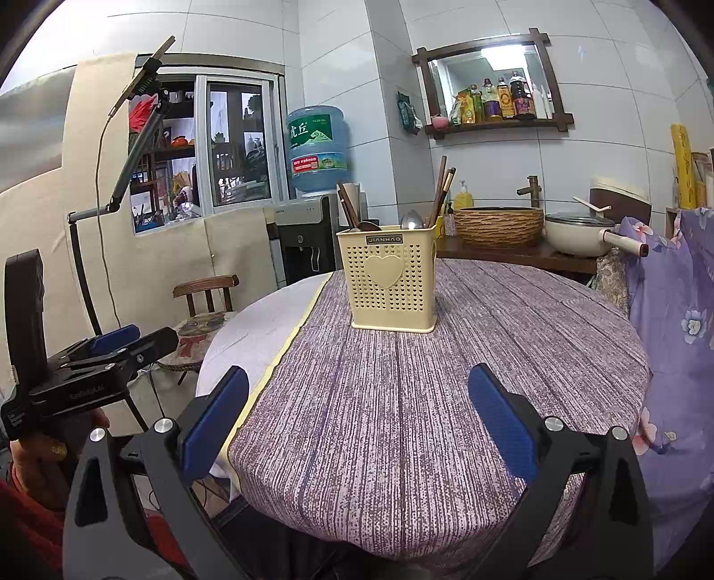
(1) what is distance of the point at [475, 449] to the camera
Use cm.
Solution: ~18.4 cm
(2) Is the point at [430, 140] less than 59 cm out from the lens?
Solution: no
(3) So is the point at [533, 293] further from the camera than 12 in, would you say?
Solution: yes
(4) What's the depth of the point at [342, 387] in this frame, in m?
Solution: ~0.296 m
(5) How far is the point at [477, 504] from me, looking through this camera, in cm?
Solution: ~13.3 cm
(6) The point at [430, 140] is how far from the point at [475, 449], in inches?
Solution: ~58.0 in
